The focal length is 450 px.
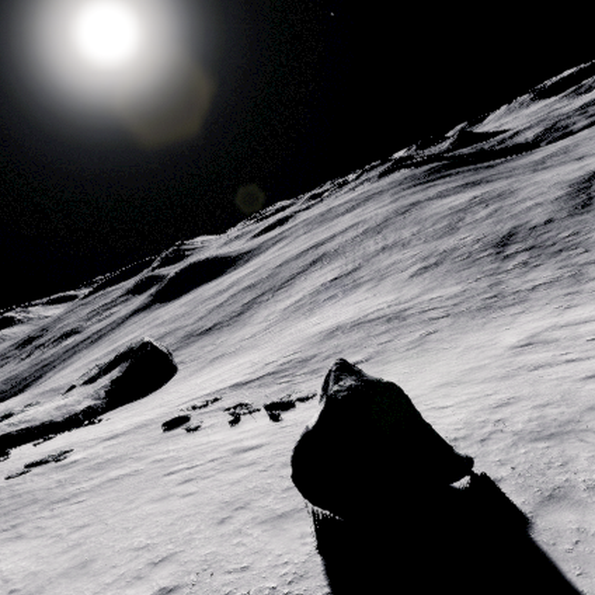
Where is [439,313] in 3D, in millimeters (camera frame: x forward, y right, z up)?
(27887, 8650, -850)

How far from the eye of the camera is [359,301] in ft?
139

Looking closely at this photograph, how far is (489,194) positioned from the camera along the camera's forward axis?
66.5m

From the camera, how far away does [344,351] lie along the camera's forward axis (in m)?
26.6

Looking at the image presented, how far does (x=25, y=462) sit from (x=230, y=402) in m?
10.4

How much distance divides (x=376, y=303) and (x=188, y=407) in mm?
18181

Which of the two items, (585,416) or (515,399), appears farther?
(515,399)

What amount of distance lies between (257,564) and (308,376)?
15.9 m

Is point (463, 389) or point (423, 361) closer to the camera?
point (463, 389)

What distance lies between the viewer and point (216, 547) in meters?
9.13

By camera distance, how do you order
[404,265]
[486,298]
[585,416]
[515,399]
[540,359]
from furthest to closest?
[404,265]
[486,298]
[540,359]
[515,399]
[585,416]

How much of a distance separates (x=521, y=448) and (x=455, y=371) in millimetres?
7686

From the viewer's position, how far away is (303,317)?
158 ft

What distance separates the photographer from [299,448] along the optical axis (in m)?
8.52

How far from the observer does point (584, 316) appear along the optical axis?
2018cm

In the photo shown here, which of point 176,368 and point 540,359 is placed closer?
point 540,359

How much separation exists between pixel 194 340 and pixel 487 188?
185ft

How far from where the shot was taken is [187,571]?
8.64 m

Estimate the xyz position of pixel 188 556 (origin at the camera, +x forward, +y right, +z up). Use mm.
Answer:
(9131, -2073, -4830)

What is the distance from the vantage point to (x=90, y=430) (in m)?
28.6

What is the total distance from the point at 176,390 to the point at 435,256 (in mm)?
28687

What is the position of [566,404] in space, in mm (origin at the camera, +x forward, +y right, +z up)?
(11512, 6540, -2543)

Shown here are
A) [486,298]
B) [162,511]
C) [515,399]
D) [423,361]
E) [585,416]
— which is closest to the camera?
[585,416]
